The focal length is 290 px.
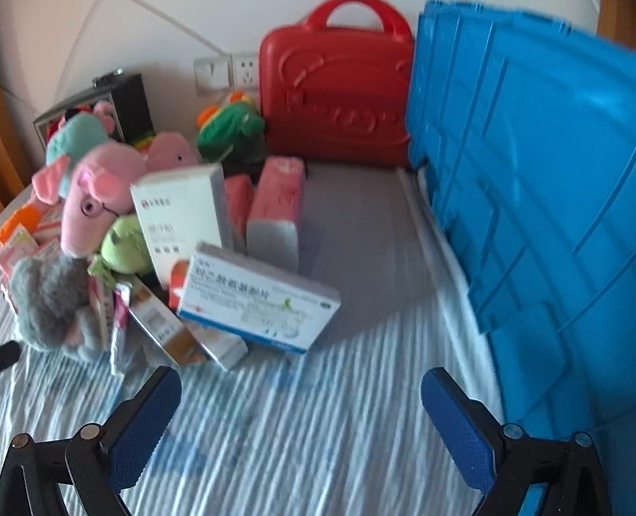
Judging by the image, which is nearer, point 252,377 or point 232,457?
point 232,457

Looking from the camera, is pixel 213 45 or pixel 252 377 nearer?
pixel 252 377

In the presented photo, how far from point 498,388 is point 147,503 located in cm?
33.5

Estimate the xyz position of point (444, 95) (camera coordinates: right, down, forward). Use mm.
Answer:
(132, -171, 249)

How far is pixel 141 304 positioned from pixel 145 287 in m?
0.020

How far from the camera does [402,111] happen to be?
1.274ft

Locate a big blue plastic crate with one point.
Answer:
(544, 197)

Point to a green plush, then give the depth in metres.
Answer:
(232,127), 0.406 metres

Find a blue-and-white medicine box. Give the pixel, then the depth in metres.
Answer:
(260, 306), 0.222 metres

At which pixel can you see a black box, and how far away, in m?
(128, 103), 0.440 m

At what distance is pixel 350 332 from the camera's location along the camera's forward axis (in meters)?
0.276

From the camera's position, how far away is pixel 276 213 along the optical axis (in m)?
0.260

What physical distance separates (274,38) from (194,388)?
1.472ft

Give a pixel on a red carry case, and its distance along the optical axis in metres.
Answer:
(336, 94), 0.377 metres

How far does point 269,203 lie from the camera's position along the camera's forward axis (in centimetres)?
26.9

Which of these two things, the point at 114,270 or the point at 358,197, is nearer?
the point at 114,270

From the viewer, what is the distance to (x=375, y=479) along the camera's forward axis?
0.182 m

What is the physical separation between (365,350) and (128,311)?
23.0 centimetres

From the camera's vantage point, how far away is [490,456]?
0.055 meters

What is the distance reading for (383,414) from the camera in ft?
0.727

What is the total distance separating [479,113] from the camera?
0.638 ft

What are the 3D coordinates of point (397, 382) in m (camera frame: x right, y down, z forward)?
(0.074, 0.112, 0.242)
